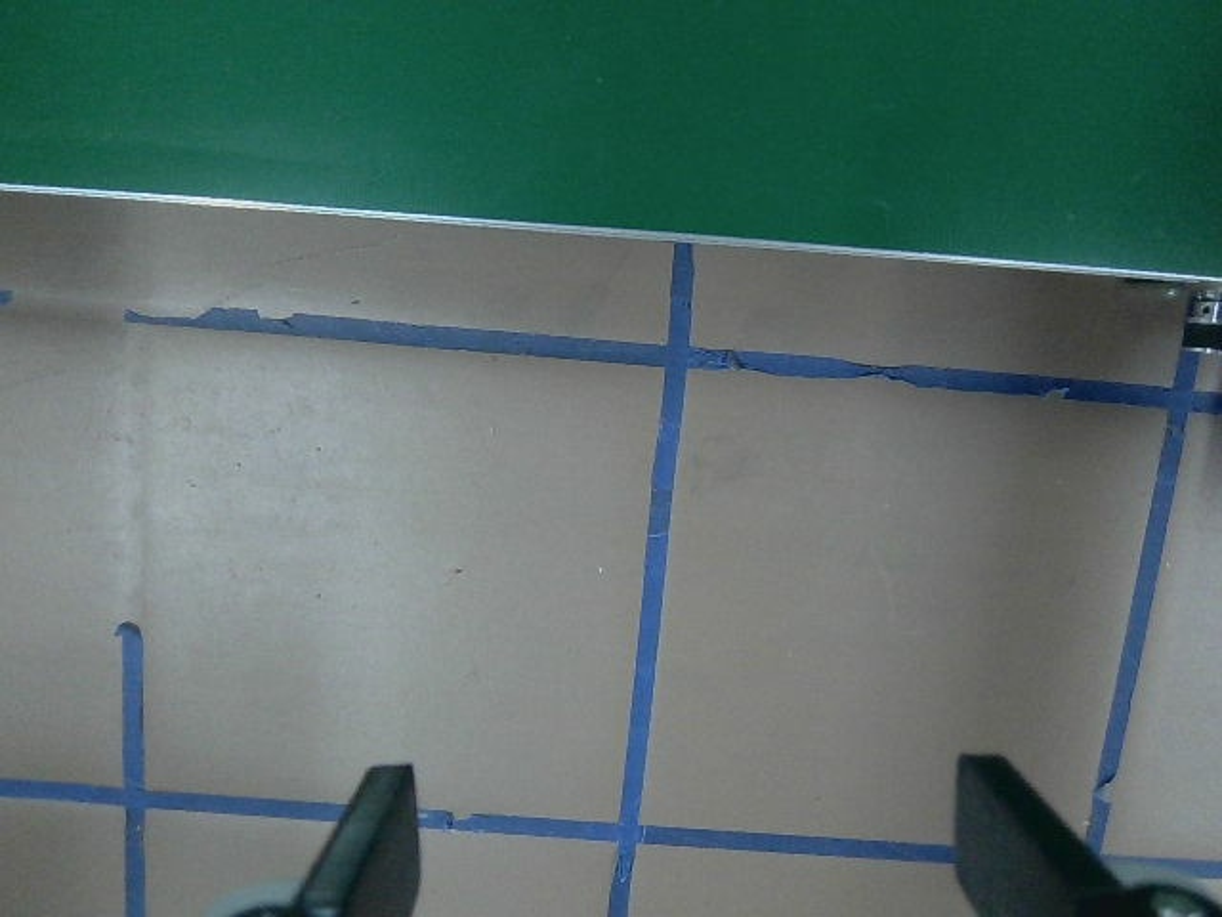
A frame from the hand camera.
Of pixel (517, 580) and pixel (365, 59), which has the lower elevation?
pixel (517, 580)

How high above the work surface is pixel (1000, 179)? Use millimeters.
70

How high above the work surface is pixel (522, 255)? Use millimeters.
0

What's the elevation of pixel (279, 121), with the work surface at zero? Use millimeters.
68

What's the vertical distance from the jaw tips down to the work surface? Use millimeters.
262

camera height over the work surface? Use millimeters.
408

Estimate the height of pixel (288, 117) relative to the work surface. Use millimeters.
68

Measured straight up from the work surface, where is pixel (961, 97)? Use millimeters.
68

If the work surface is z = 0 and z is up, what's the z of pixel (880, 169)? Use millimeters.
70

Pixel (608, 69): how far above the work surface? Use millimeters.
67

